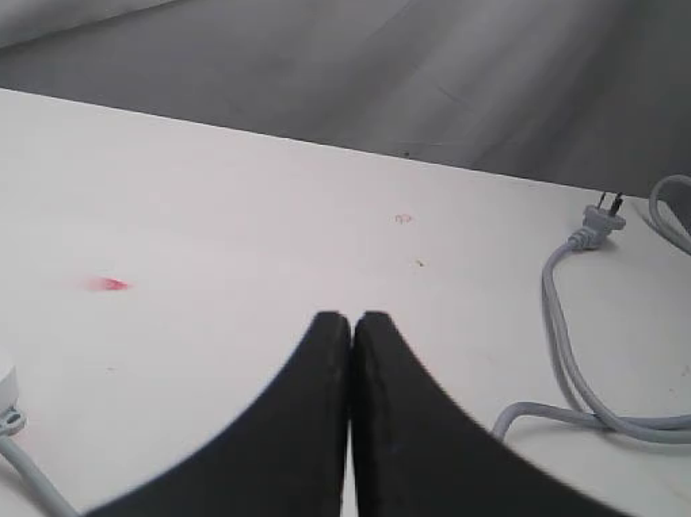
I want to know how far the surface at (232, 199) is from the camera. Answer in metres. Roughly 0.558m.
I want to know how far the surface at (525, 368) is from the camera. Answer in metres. Roughly 0.436m.
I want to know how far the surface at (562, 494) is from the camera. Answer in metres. Roughly 0.064m.
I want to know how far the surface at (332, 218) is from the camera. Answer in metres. Roughly 0.559m.
